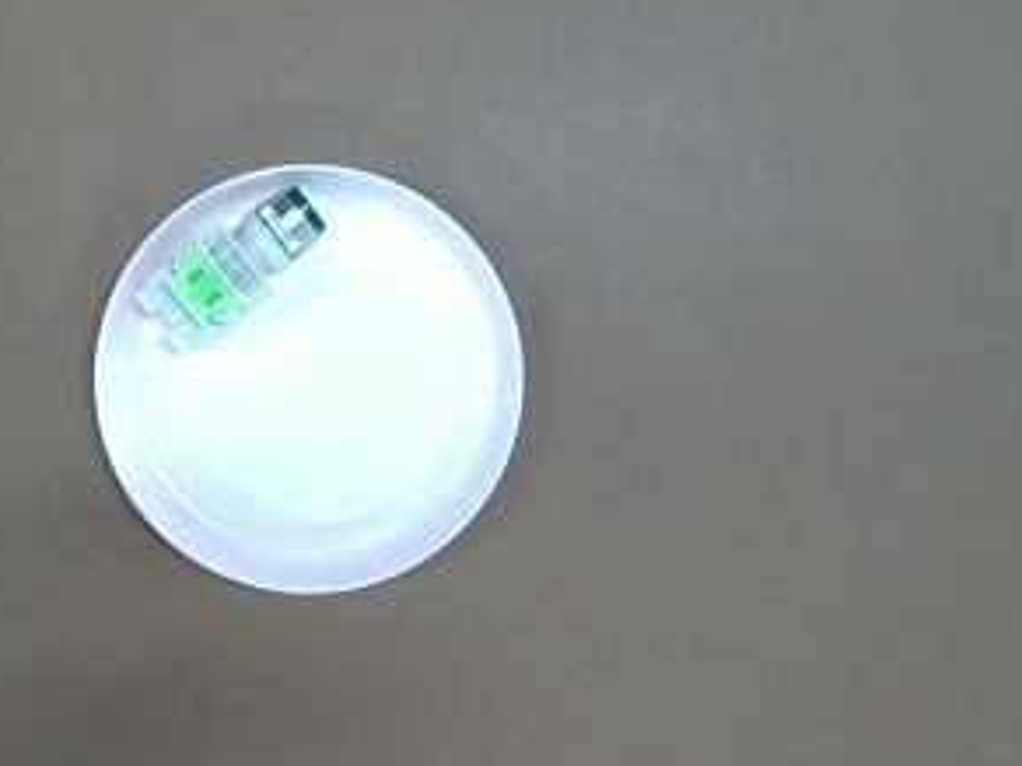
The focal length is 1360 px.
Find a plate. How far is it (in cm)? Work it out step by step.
Pixel: (316, 449)
Opposite edges: (96, 379), (523, 379)
Size in the image = 523 - 96 = 427 px
Physical size ≈ 18.5 cm
Depth = focal length · physical size / size in the image = 1360 · 18.5 / 427 = 58.9 cm
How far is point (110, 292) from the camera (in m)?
0.59
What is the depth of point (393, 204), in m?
0.58
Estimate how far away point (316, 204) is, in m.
0.58
